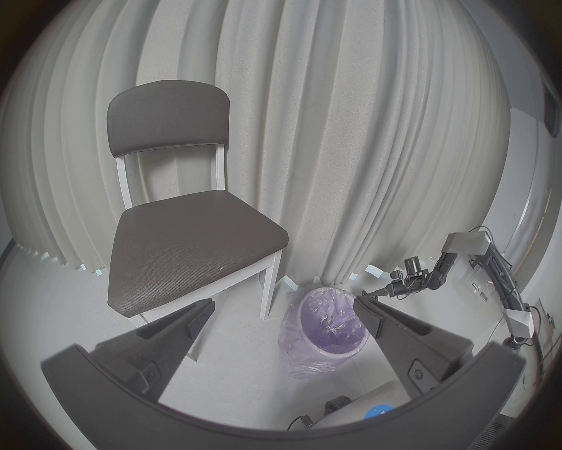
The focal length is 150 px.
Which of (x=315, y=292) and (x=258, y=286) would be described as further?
(x=258, y=286)

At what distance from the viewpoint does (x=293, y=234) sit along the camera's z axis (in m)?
0.617

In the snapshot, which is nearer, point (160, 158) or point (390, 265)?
point (160, 158)

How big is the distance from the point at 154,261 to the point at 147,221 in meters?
0.157

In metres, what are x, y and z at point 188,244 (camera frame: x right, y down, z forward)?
(-0.182, 0.036, 0.274)

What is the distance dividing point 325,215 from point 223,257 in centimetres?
39.9

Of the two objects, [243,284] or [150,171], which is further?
[243,284]

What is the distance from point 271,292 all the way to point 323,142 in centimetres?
52.7

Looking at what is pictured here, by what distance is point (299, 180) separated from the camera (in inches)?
18.39

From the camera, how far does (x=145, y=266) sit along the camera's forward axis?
208 millimetres

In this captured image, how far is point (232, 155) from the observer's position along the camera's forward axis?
46.7cm

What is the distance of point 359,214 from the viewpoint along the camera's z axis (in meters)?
0.538

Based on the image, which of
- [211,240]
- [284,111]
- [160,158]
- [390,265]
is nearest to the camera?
[211,240]

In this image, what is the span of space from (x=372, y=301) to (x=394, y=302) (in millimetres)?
1006

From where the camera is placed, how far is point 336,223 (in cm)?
52.9

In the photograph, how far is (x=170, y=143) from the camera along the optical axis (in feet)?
1.183

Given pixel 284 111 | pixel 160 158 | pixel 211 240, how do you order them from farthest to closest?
pixel 160 158
pixel 284 111
pixel 211 240

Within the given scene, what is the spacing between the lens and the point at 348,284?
82.0 cm

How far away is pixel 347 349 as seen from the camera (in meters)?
0.318

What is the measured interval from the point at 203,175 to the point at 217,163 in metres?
0.075

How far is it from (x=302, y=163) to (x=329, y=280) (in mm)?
584

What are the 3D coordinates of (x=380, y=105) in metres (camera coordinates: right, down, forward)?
(0.319, -0.384, 0.345)

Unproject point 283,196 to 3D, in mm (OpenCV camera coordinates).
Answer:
(10, -86, 441)
